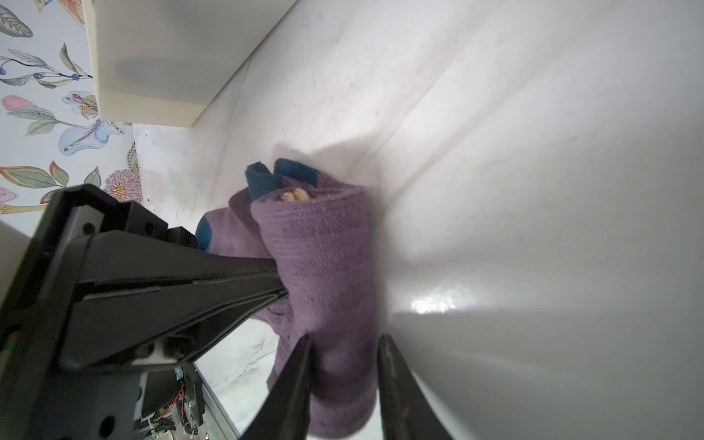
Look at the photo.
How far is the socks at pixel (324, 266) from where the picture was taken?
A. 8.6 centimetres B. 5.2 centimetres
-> A
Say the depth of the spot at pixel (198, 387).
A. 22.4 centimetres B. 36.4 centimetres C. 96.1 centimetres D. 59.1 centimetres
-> B
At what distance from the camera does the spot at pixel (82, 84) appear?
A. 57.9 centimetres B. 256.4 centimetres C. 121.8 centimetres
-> A
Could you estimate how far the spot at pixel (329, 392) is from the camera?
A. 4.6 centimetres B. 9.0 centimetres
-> B
